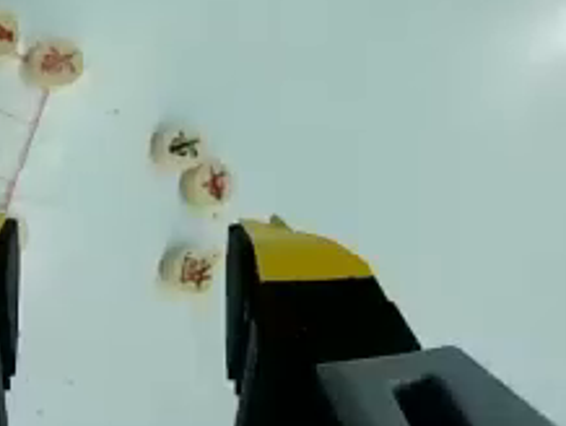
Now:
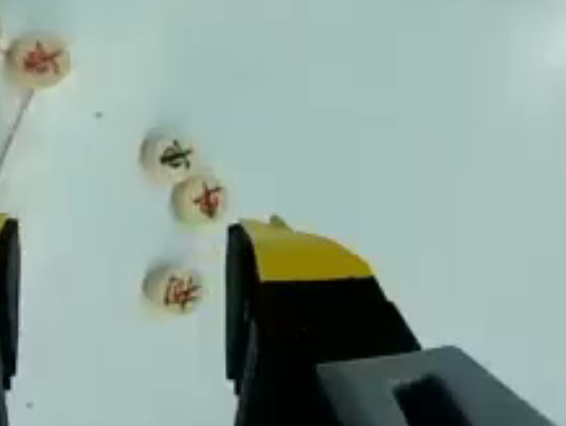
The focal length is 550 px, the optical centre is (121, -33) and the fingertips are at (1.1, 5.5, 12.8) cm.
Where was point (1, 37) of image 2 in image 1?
[19, 42]
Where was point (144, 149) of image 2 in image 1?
[153, 142]
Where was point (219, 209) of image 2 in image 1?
[225, 193]
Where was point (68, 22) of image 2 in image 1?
[77, 24]
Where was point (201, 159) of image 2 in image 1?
[208, 148]
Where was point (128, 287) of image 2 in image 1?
[143, 270]
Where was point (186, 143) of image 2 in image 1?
[192, 133]
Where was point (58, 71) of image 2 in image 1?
[73, 71]
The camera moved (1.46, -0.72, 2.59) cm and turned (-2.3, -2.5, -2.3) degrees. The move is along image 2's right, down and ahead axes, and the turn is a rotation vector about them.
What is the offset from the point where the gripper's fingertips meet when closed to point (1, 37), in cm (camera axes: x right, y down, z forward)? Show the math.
Match in image 1: (19, 42)
Lens distortion: small
With the camera's turn undone = (19, 42) rotated by (2.3, 2.5, 2.3) degrees = (42, 16)
Shift in x = 42 - 1 = 41 px
Pixels from centre = 42 - 121 = -79 px
Depth = (focal length * move right - pixels from centre * move ahead) / shift = (550 * 1.46 - (-79) * 2.59) / 41 = (803 - (-204.61)) / 41 = 1007.61 / 41 = 24.6 cm
Right of the camera = (x - centre x) * depth / focal length = (1 - 121) * 24.6 / 550 = -5.4 cm
Down from the camera = (y - centre y) * depth / focal length = (37 - (-33)) * 24.6 / 550 = 3.1 cm
From the fingertips = (right, down, depth) - fingertips = (-5.4, 3.1, 24.6) - (1.1, 5.5, 12.8) = (-6.5, -2.4, 11.8) cm
Is that point where the fingertips would close? no
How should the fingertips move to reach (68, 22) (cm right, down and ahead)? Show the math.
Match in image 1: (77, 24)
Lens distortion: small
With the camera's turn undone = (77, 24) rotated by (2.3, 2.5, 2.3) degrees = (99, 0)
Shift in x = 99 - 68 = 31 px
Pixels from centre = 99 - 121 = -22 px
Depth = (focal length * move right - pixels from centre * move ahead) / shift = (550 * 1.46 - (-22) * 2.59) / 31 = (803 - (-56.98)) / 31 = 859.98 / 31 = 27.7 cm
Right of the camera = (x - centre x) * depth / focal length = (68 - 121) * 27.7 / 550 = -2.7 cm
Down from the camera = (y - centre y) * depth / focal length = (22 - (-33)) * 27.7 / 550 = 2.8 cm
From the fingertips = (right, down, depth) - fingertips = (-2.7, 2.8, 27.7) - (1.1, 5.5, 12.8) = (-3.8, -2.7, 14.9) cm
Is that point where the fingertips would close? no
